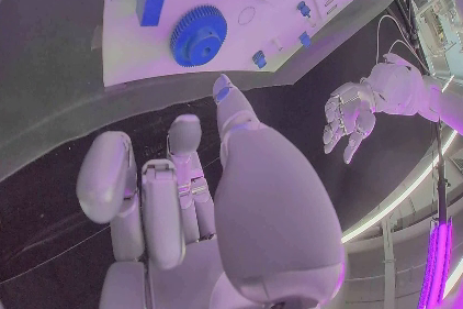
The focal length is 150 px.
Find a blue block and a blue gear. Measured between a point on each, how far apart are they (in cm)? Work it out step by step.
Blue block: pixel (153, 2), depth ≈ 6.6 cm
Blue gear: pixel (200, 34), depth ≈ 12.6 cm
Offset across the image ≈ 2.7 cm
Depth offset = 12.6 - 6.6 = 6.0 cm
Distance = √(offset across the image² + depth offset²) = √(2.7² + 6.0²) = 6.6 cm
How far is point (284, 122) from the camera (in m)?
1.097
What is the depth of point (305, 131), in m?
1.040
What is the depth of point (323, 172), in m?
1.024
